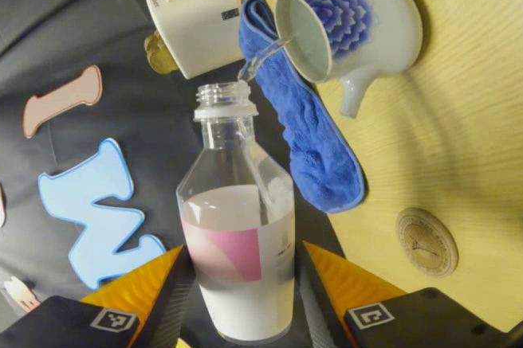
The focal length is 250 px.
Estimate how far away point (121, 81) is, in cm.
61.1
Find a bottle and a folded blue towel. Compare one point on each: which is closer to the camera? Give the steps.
Bottle: pixel (237, 214), depth ≈ 10.1 cm
Folded blue towel: pixel (305, 134), depth ≈ 36.8 cm
Depths: 10.1 < 36.8
Closer: bottle
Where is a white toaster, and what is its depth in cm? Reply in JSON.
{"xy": [198, 23], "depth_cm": 42.3}
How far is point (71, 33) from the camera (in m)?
0.552
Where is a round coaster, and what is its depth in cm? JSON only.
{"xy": [426, 241], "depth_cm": 18.9}
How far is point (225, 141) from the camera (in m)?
0.112
